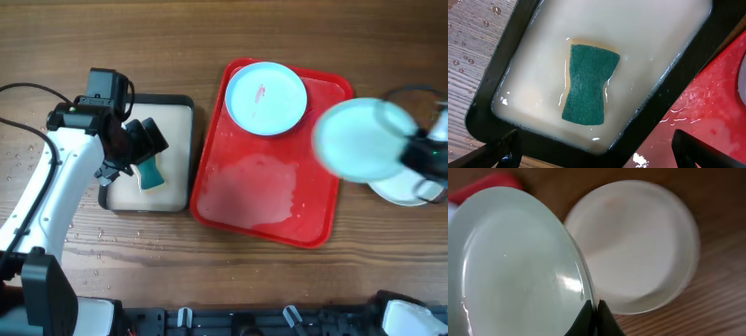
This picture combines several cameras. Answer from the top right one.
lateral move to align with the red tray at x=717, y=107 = Right: 195 millimetres
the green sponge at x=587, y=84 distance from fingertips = 94 millimetres
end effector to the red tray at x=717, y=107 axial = 129 millimetres
